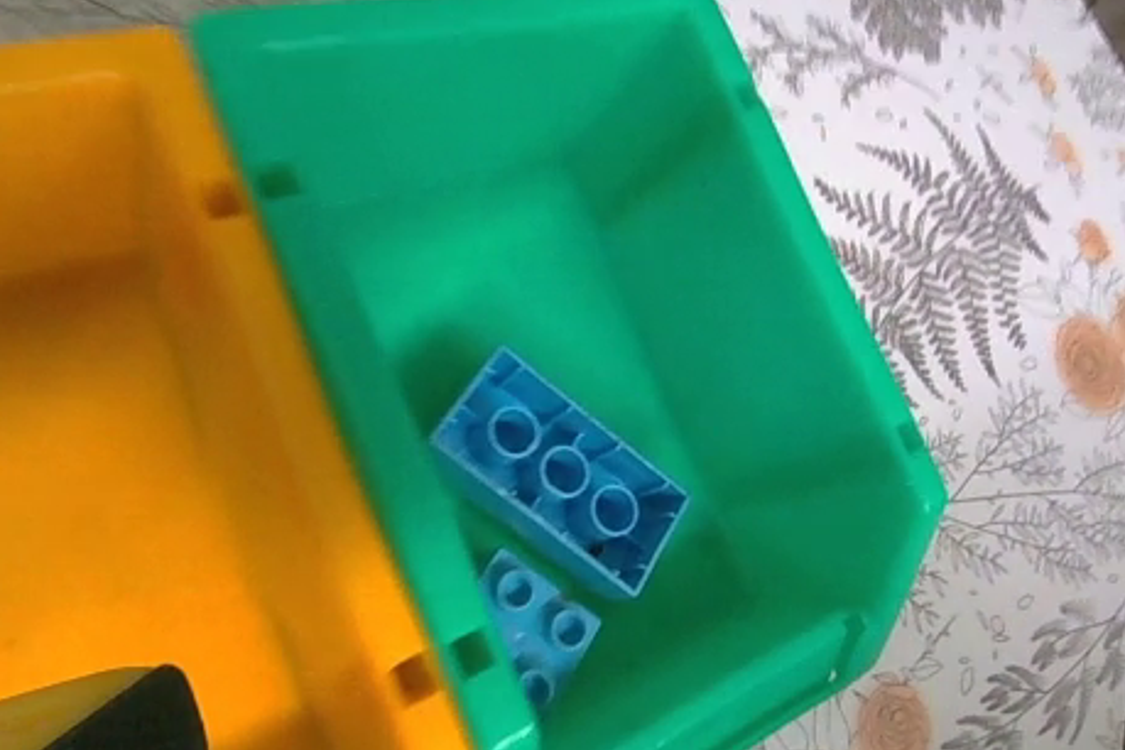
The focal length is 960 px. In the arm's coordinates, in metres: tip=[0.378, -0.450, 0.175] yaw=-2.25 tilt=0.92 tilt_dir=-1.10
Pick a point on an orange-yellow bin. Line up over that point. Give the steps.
Orange-yellow bin: pixel (23, 435)
Spot straight below the gripper: (445, 715)
Offset right in the picture ≈ -0.077 m
Offset up in the picture ≈ 0.059 m
Picture right, in the arm's axes = (cos(yaw), sin(yaw)) = (cos(-2.25), sin(-2.25)) = (-0.628, -0.778)
Picture up, in the arm's axes = (-sin(yaw), cos(yaw)) = (0.778, -0.628)
Move = offset right × picture right + offset up × picture up = -0.077 × (-0.628, -0.778) + 0.059 × (0.778, -0.628) = (0.094, 0.023) m
New position = tip + move = (0.378, -0.450) + (0.094, 0.023) = (0.472, -0.427) m
Distance to move = √(0.094² + 0.023²) = 0.097 m
Lined up already (within 0.02 m)? 0.097 ≥ 0.02, so no
